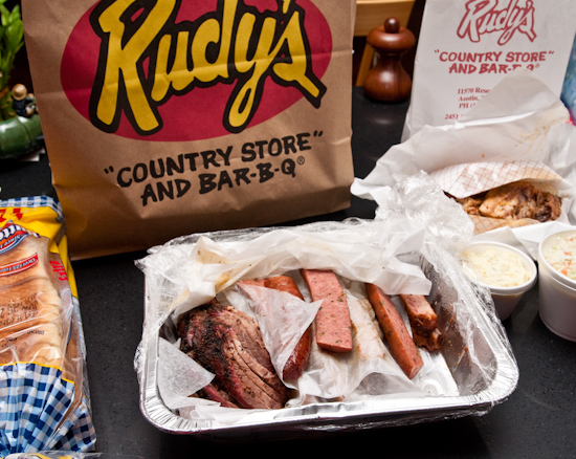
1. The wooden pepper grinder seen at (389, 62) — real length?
Approximately 11.5 centimetres
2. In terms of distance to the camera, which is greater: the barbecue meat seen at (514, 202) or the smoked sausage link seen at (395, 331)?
The barbecue meat
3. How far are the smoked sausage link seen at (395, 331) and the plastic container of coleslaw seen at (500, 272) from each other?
Approximately 12.3 centimetres
